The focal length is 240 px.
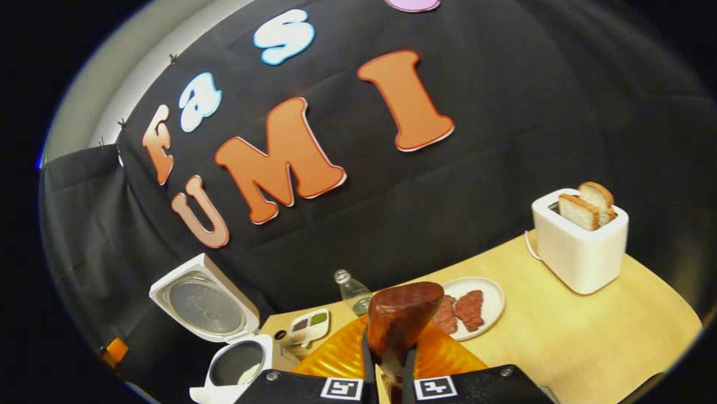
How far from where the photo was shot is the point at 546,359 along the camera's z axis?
204 millimetres

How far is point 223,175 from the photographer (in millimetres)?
724

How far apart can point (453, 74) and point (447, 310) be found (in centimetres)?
67.7

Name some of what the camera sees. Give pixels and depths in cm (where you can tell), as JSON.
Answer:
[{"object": "table", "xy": [620, 337]}, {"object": "toaster", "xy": [579, 240], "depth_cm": 25.1}, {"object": "wooden spoon", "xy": [399, 322], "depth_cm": 8.3}]

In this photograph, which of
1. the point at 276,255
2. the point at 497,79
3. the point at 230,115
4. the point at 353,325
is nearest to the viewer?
the point at 353,325

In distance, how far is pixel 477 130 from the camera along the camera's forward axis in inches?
21.47

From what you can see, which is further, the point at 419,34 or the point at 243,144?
the point at 243,144

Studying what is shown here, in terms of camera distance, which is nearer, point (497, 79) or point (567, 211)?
point (567, 211)

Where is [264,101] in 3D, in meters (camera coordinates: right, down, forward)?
(-0.289, -0.342, 0.614)

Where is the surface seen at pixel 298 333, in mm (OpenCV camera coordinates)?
(-209, 477, 641)

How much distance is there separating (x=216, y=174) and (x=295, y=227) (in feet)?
1.20

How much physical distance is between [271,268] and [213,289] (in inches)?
16.85

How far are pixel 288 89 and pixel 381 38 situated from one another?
309mm

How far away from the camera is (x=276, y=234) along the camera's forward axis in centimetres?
75.8

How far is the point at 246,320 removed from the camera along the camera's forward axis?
0.43 metres

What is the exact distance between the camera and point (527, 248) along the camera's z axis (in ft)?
1.69

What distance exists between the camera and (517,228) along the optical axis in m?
0.60

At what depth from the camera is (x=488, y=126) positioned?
0.54m
